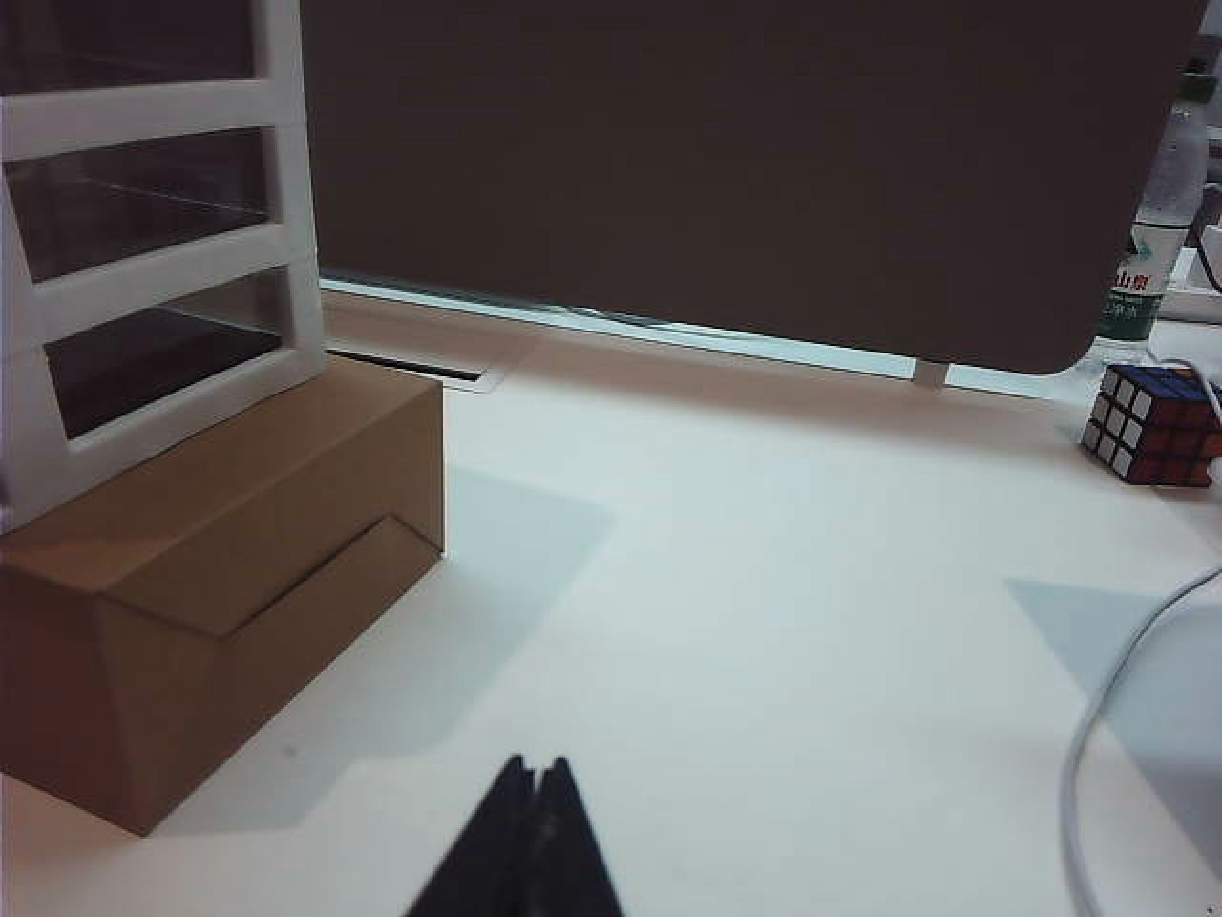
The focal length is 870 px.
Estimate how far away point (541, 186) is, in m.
0.660
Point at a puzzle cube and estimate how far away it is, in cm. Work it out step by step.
Position in the image: (1150, 425)
Endpoints: (1149, 483), (1155, 365)
Size in pixels = sqrt((1155 - 1149)**2 + (483 - 365)**2) = 118 px
Physical size ~ 7.8 cm
Depth = focal length * physical size / size in pixels = 870 * 7.8 / 118 = 57.5 cm
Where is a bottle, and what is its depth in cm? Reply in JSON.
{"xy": [1154, 232], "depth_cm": 69.4}
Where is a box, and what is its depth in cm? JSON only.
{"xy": [210, 554], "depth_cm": 26.9}
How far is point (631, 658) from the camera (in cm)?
36.4
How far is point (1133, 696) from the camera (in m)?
0.373
